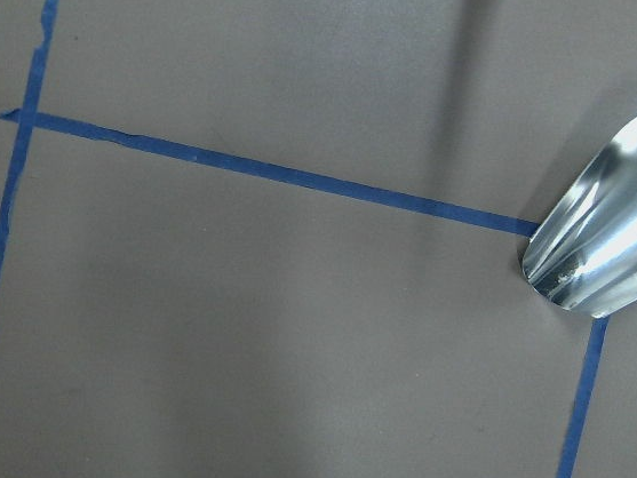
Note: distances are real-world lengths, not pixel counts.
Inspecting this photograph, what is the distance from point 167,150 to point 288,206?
0.291 ft

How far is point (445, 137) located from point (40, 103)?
0.269 meters

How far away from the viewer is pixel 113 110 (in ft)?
1.155

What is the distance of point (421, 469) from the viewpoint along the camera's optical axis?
35.5 centimetres

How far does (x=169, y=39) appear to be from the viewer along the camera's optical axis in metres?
0.352

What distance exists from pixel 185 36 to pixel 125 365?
22.3 centimetres

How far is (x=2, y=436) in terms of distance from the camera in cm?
35.3

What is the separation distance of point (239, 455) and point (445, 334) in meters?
0.161

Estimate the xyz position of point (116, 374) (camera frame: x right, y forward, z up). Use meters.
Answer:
(-0.136, 0.354, -0.091)

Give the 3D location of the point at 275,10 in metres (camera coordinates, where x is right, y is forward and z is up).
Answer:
(-0.029, 0.352, 0.151)

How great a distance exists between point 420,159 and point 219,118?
5.37 inches

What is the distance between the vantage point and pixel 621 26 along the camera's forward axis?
354 mm

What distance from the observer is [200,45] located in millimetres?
352

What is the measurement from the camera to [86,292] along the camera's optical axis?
13.90 inches

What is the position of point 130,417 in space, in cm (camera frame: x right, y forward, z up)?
(-12.6, 35.4, -12.1)

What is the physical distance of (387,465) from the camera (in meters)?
0.355

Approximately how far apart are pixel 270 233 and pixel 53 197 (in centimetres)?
14.7

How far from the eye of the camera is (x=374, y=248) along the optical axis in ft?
1.161
